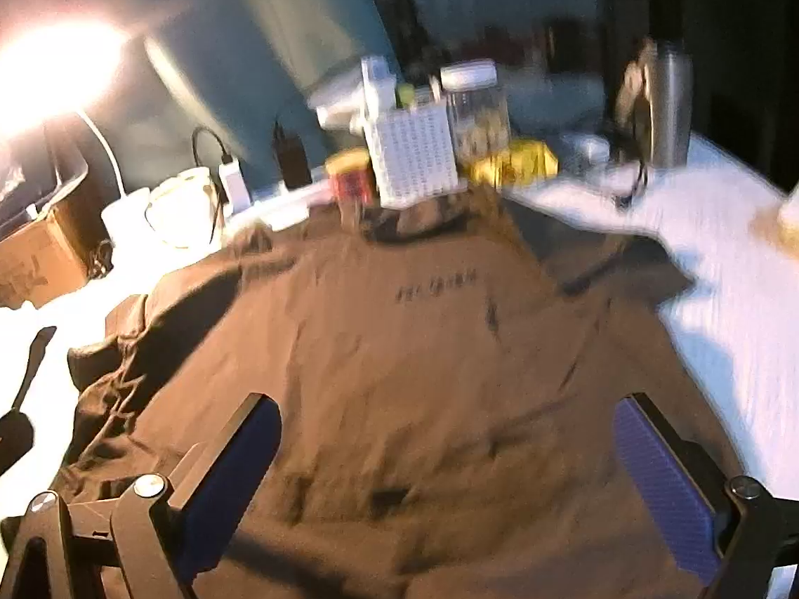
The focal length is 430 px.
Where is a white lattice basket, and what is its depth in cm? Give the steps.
Location: (410, 142)
Endpoints: (372, 162), (453, 148)
Span in the image = sqrt((453 - 372)^2 + (162 - 148)^2) = 82 px
Physical span ≈ 9.5 cm
Depth = focal length * physical span / span in the image = 430 * 9.5 / 82 = 49.8 cm
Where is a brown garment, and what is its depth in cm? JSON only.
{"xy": [445, 519], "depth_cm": 21.0}
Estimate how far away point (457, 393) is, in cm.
28.3
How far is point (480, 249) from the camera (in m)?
0.410
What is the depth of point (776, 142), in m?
0.751
